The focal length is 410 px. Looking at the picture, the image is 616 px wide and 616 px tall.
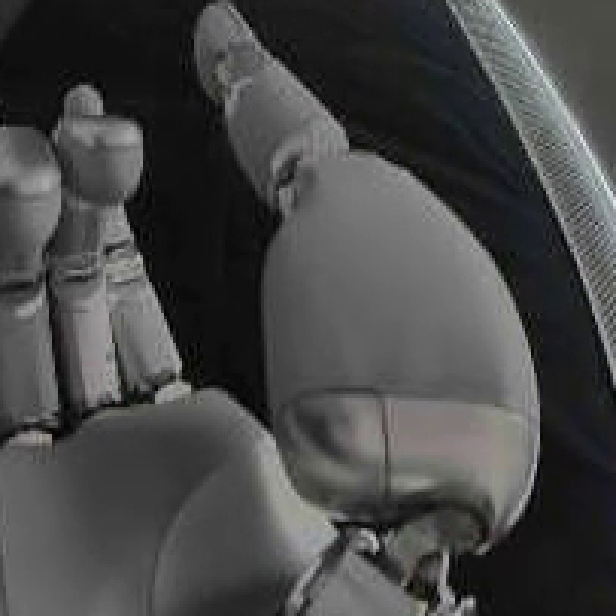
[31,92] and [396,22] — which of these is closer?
[31,92]

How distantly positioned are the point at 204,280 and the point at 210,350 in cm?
12.0

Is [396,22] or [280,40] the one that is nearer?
[280,40]

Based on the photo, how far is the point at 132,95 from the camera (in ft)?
2.87

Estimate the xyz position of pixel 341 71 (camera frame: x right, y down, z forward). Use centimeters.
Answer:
(13.9, -64.3, 132.7)

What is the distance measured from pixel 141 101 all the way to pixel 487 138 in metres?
1.41

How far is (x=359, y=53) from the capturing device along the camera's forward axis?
145.2cm

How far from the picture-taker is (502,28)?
6.354ft

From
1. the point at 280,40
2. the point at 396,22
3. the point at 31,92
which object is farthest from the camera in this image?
the point at 396,22

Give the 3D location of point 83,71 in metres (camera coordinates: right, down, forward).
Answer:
(-0.552, -0.460, 0.827)

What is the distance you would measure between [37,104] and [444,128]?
4.516 feet

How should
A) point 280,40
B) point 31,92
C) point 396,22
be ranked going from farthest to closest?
point 396,22
point 280,40
point 31,92

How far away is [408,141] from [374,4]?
32.78 inches

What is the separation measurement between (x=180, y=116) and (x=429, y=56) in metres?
1.34

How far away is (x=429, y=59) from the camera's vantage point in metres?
1.73

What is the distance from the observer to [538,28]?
172.5 cm

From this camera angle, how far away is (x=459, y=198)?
1.31 metres

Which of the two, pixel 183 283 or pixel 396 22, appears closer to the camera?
pixel 183 283

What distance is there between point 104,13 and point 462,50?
187.5cm

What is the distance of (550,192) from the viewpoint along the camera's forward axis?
1.70 meters

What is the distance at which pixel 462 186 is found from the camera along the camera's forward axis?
1351mm

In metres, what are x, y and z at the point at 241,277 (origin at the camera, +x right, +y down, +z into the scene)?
(-0.132, -0.048, 0.816)

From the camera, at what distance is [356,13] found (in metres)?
1.62
